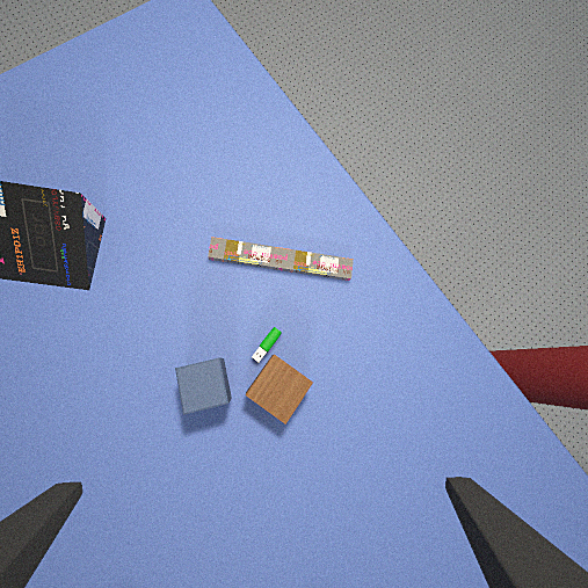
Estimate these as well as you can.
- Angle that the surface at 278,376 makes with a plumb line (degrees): 90
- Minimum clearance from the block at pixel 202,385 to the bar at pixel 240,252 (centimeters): 9.0
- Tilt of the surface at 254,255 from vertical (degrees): 90
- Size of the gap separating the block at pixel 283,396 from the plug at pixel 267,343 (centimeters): 0.5
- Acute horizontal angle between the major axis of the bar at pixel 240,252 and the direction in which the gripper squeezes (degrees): 8
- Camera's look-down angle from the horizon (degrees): 79
